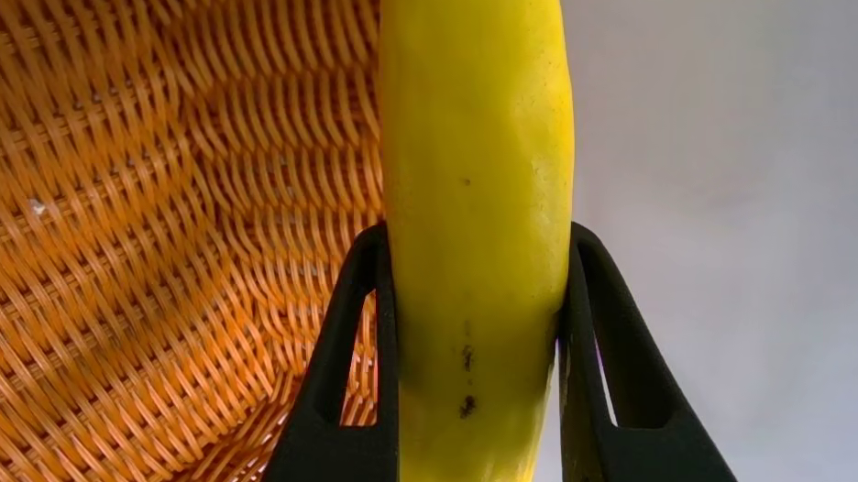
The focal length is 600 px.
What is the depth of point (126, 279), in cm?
19.6
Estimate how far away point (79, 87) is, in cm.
16.6
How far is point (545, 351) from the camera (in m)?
0.11
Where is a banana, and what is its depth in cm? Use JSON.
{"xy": [475, 82], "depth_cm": 8.9}
